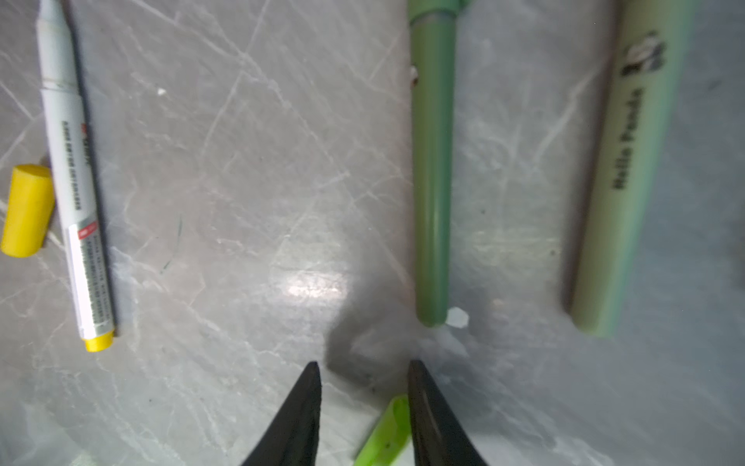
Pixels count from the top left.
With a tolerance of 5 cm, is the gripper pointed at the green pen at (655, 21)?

Nope.

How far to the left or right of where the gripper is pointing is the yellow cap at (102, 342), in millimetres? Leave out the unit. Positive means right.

-115

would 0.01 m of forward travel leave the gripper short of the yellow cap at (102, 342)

Yep.

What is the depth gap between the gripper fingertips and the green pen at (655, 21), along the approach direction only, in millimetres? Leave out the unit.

9

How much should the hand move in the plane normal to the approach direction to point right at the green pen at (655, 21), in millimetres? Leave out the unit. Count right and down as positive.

67, -99

